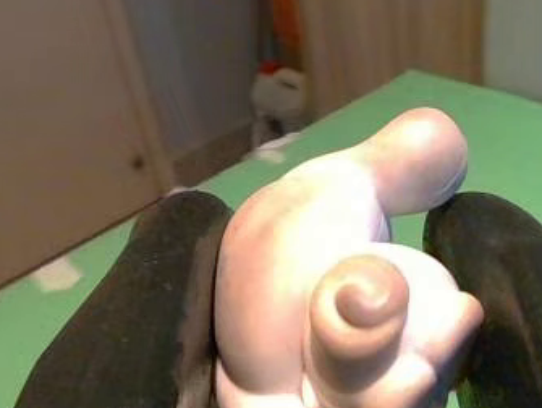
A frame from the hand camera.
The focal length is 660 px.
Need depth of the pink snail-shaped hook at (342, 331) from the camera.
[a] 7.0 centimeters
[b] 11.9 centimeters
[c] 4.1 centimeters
a
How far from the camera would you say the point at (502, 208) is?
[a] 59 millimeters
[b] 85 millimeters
b
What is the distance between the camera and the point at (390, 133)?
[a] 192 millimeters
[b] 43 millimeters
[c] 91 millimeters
c
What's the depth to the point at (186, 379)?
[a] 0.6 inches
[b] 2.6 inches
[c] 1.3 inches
b
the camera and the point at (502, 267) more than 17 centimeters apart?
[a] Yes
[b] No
b
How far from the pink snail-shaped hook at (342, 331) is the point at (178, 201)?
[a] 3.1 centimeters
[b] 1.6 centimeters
a
